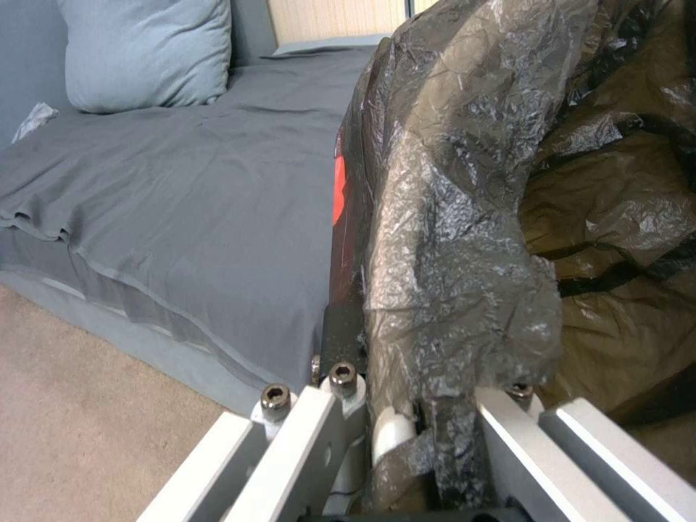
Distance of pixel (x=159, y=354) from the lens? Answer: 64.9 cm.
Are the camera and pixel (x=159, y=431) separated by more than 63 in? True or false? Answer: False.
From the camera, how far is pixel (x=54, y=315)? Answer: 90.5 cm.
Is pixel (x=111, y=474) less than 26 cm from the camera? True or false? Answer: False.
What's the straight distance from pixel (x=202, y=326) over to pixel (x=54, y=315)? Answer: 72.1 cm.
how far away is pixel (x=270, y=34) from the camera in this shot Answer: 100.4 cm.
